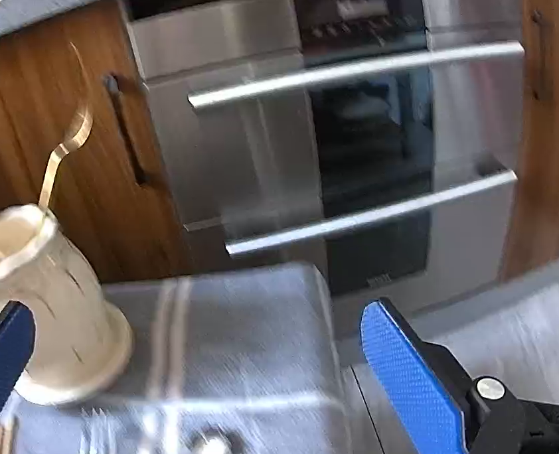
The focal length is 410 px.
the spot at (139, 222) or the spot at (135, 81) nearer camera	the spot at (135, 81)
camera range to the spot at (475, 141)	60 centimeters
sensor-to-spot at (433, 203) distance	59 centimeters
